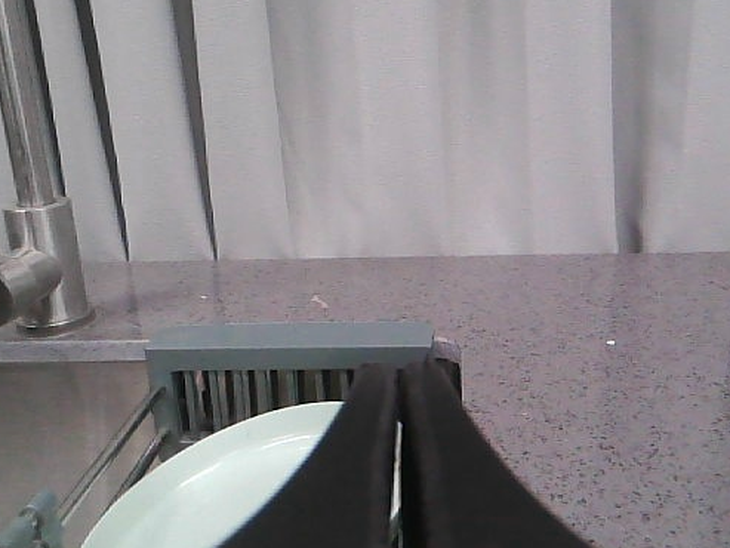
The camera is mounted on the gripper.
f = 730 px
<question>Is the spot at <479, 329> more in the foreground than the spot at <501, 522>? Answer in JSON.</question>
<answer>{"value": false}</answer>
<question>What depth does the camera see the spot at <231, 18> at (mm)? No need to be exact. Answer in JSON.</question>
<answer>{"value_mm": 598}</answer>
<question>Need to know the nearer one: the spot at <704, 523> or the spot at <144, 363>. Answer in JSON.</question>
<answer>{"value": "spot at <704, 523>"}</answer>
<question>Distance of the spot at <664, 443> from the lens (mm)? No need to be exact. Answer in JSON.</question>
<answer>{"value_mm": 355}</answer>
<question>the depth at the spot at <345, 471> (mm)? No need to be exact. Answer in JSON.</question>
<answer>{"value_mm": 84}</answer>
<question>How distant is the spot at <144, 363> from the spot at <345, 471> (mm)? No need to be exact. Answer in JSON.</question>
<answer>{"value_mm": 463}</answer>
